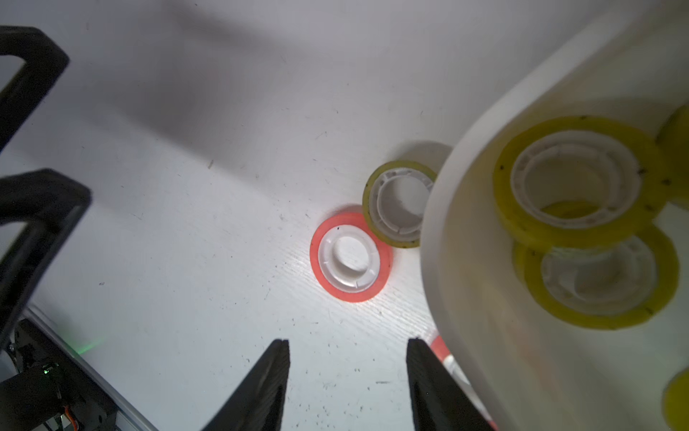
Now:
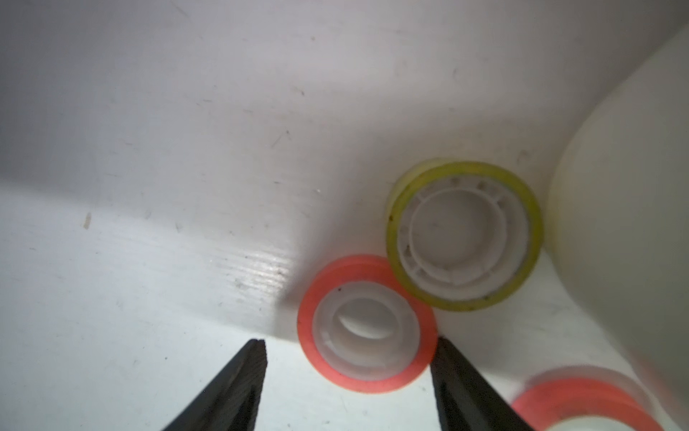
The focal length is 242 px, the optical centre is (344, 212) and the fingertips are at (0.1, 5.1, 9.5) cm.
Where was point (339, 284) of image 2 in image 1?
[337, 225]
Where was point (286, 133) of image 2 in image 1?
[325, 133]
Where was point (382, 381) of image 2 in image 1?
[353, 294]
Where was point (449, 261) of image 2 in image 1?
[400, 222]
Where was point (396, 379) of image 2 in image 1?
[361, 294]
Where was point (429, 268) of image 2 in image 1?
[387, 222]
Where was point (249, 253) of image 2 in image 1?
[292, 199]
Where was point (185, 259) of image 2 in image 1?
[256, 196]
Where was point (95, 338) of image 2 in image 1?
[196, 236]
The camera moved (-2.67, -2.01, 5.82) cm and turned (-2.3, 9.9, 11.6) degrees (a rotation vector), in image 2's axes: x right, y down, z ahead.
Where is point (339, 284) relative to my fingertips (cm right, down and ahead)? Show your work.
In image 1: (337, 225)
Lens distortion: small
Corrected for the turn = (337, 225) rotated by (2.3, -9.9, -11.6) degrees = (297, 221)
Disparity in y = 221 − 284 = -63 px
Pixels from centre = 221 − 212 = 9 px
Depth = (focal length × move down − pixels from centre × move ahead) / disparity = (242 × (-2.01) − 9 × 5.82) / (-63) = (-486.42 − 52.38) / (-63) = -538.8 / (-63) = 8.6 cm
Right of the camera = (x − centre x) × depth / focal length = (339 − 344) × 8.6 / 242 = -0.2 cm
Down from the camera = (y − centre y) × depth / focal length = (284 − 212) × 8.6 / 242 = 2.6 cm
From the fingertips = (right, down, depth) − fingertips = (-0.2, 2.6, 8.6) − (0.1, 5.1, 9.5) = (-0.3, -2.5, -0.9) cm
Between the fingers? no
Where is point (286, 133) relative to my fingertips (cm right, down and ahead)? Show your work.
In image 1: (325, 133)
Lens distortion: small, but non-square pixels can throw off triangulation
Depth ≈ 8.4 cm
Right of the camera ≈ -2.0 cm
Down from the camera ≈ -2.6 cm
From the fingertips = (right, down, depth) − fingertips = (-2.0, -2.6, 8.4) − (0.1, 5.1, 9.5) = (-2.1, -7.7, -1.1) cm
Between the fingers? no
